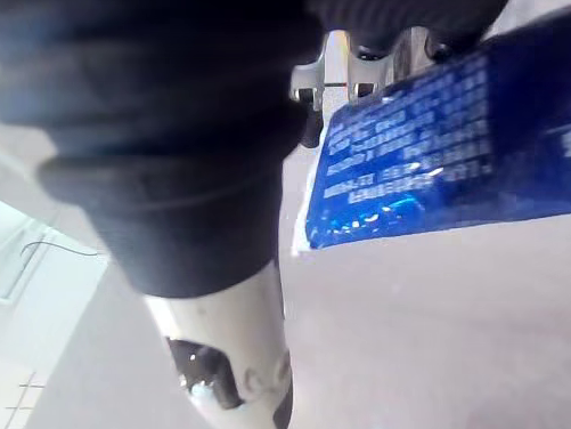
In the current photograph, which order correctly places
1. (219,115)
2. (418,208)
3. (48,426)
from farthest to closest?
(48,426), (418,208), (219,115)

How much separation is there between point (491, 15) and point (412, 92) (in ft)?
0.101

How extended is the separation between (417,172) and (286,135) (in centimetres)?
3.5

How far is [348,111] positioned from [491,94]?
0.057m

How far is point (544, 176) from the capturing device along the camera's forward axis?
0.060 meters

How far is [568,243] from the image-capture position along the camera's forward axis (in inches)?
25.29

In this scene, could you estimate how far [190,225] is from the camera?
71 mm

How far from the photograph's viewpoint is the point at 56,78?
54mm

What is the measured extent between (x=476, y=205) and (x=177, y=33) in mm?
65

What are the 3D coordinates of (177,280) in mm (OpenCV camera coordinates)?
(-32, 20, 105)

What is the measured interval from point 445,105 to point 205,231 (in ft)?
0.203

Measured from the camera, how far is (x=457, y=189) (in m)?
0.073

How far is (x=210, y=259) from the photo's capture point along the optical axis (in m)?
0.102

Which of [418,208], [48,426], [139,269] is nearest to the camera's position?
[418,208]

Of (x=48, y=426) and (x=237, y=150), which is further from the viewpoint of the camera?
(x=48, y=426)

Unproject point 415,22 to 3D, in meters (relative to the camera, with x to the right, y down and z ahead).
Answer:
(0.023, -0.034, 0.060)

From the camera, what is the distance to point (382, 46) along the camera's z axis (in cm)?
15.1

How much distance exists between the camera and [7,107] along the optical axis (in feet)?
0.211

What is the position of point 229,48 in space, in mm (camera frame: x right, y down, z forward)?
(-8, -25, 52)

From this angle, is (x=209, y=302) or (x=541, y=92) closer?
(x=541, y=92)

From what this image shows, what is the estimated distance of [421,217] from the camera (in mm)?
82

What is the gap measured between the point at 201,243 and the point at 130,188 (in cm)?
2.1

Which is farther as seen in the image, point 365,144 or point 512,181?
point 365,144
